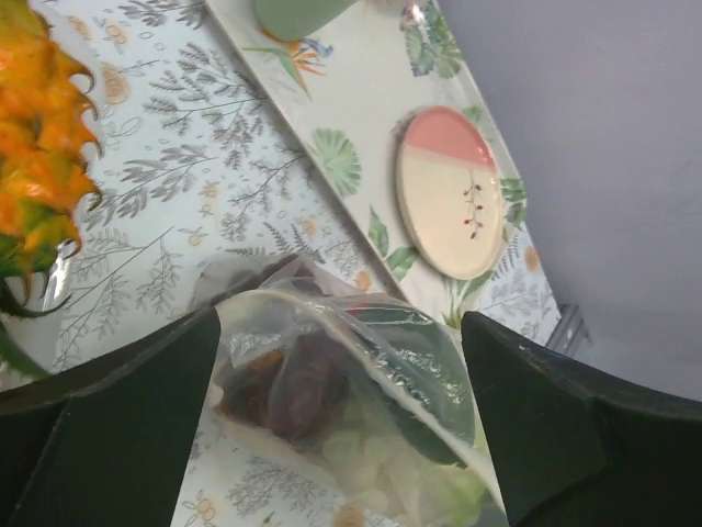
(1) Do I correct left or right to get aligned with the pineapple?
Solution: left
(2) How far is the pineapple beyond where the jaws currently end, along the gripper axis?
Solution: 2.4 cm
